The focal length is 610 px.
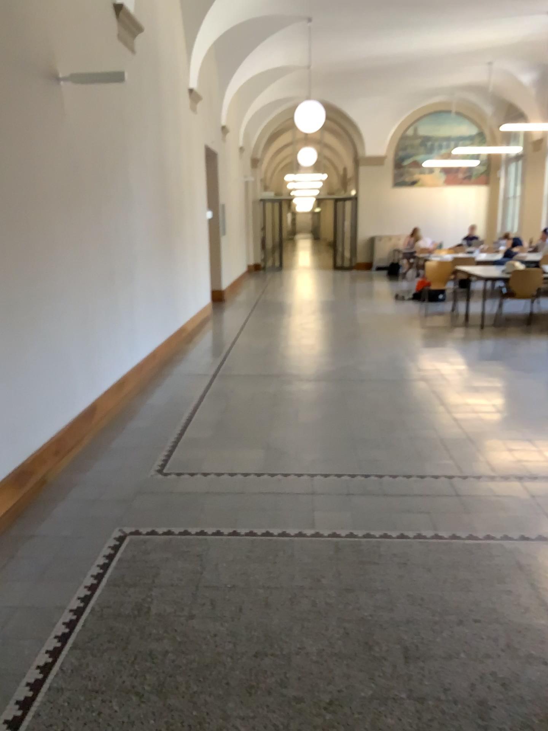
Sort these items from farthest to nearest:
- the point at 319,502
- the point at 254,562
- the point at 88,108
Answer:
the point at 88,108 → the point at 319,502 → the point at 254,562

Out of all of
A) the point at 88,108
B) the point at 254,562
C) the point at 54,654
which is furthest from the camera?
the point at 88,108

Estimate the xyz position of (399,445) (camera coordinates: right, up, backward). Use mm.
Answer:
(853, -592, -4133)

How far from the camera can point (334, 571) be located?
267 cm

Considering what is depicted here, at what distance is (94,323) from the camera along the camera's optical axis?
4.52 metres

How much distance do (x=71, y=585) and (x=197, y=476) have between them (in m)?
1.18

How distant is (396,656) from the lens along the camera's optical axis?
2152 millimetres

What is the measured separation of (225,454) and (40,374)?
126 cm

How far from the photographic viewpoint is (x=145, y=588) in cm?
256

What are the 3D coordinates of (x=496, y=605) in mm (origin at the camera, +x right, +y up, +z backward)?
(883, -978, -2424)

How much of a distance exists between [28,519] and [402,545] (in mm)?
1898

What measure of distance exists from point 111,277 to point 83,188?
82 centimetres

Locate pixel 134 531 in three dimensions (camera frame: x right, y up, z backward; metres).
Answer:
(-0.68, -0.86, -3.03)

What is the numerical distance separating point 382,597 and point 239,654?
2.12 ft

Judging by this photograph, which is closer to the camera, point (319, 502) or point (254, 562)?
point (254, 562)

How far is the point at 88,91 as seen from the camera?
445 centimetres

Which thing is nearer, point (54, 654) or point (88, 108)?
point (54, 654)

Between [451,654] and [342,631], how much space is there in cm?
39

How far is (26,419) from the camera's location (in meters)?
3.44

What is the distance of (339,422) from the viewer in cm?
459

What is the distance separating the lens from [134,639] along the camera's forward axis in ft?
7.40

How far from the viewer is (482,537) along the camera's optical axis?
294cm
